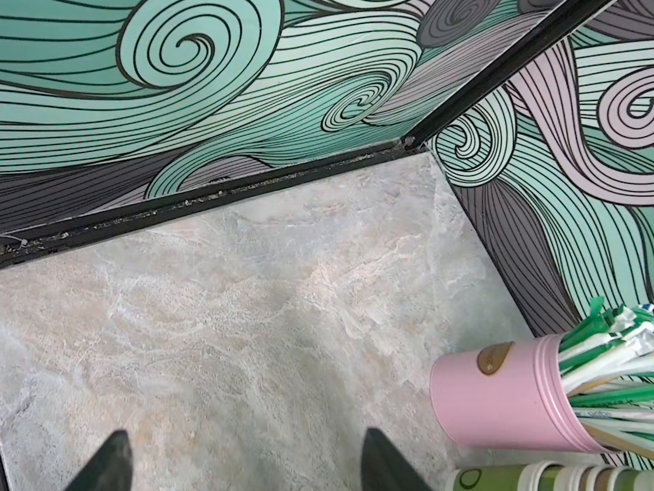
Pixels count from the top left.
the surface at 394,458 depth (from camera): 9 cm
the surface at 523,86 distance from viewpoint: 67 cm
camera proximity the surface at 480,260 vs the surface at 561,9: The surface at 561,9
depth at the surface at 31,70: 21 cm
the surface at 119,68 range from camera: 25 cm
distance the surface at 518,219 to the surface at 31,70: 72 cm
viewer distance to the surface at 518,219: 74 cm
